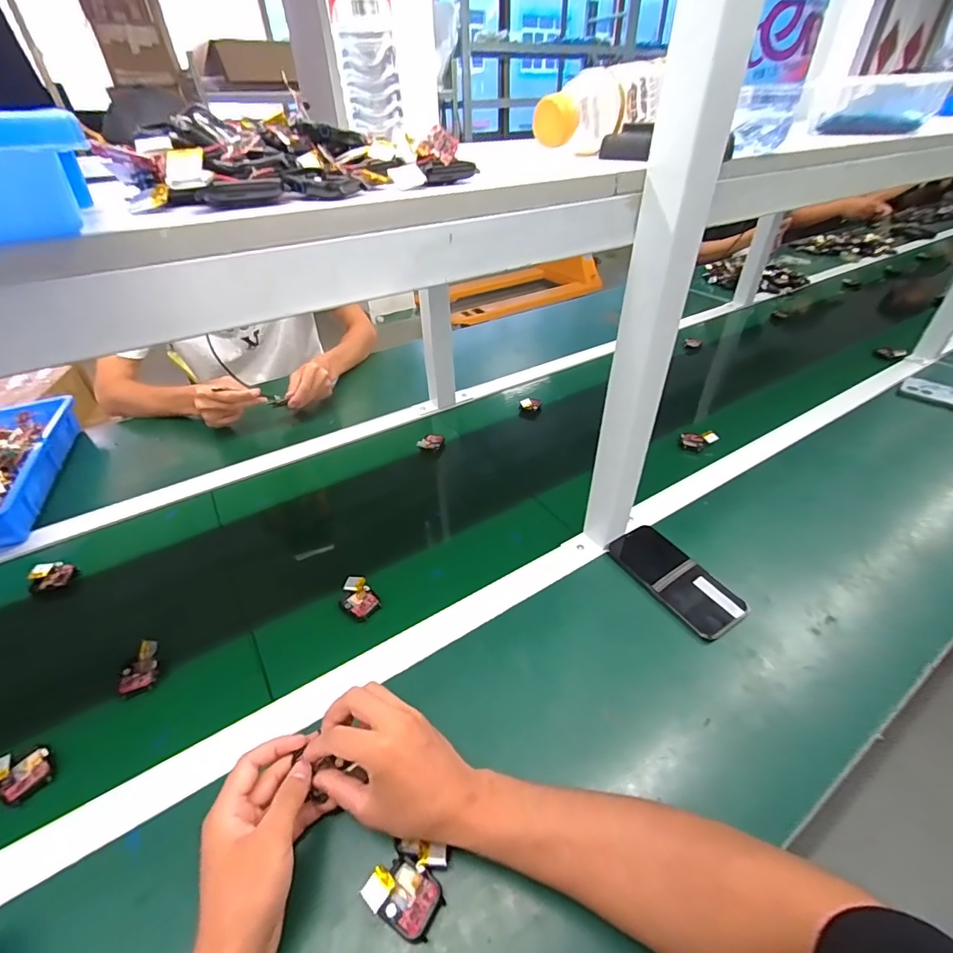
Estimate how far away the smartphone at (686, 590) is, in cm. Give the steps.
Opposite edges: (620, 537), (731, 627)
Physical size parallel to the image plane ≈ 17.6 cm
Size in pixels = √((731 − 620)² + (627 − 537)²) = 143 px
Focal length ≈ 460 px
Distance = focal length × physical size ÷ size in pixels = 460 × 17.6 ÷ 143 = 56.6 cm
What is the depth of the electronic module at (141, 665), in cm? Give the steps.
Opposite edges: (157, 641), (120, 696)
Physical size parallel to the image plane ≈ 6.9 cm
Size in pixels = √((157 − 120)² + (696 − 641)²) = 66 px
Distance = focal length × physical size ÷ size in pixels = 460 × 6.9 ÷ 66 = 48.1 cm
